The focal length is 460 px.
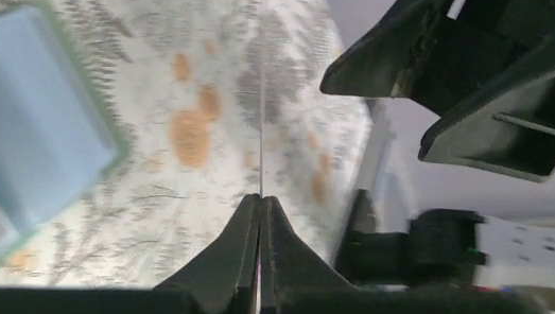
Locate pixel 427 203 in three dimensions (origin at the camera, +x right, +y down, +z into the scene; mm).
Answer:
(286, 88, 883)

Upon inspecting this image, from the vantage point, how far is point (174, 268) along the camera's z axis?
12.39 inches

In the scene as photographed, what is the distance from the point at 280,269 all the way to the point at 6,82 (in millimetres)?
211

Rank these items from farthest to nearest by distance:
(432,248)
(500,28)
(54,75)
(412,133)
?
(412,133) → (432,248) → (54,75) → (500,28)

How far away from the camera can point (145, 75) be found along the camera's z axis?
0.317 m

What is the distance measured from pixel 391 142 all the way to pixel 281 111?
36.1 cm

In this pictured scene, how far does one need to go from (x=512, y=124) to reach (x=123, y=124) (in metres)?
0.223

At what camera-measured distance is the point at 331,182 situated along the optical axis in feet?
1.843

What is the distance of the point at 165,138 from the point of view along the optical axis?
325mm

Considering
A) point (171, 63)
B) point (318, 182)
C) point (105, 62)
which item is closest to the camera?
point (105, 62)

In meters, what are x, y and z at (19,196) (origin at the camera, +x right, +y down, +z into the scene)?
(-0.130, 0.020, 0.227)

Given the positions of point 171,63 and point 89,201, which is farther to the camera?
point 171,63

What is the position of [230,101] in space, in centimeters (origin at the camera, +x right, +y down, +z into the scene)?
(-4.1, -4.9, 40.2)

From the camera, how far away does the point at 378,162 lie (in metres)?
0.711

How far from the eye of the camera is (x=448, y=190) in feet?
2.790

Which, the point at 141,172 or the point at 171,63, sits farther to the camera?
the point at 171,63

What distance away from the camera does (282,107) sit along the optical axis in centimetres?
48.2

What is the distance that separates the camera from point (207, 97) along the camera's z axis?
0.374 meters

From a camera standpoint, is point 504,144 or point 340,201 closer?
point 504,144

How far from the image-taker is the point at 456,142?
18.4cm

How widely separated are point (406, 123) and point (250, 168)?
18.29 inches

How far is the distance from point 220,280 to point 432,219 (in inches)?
18.57
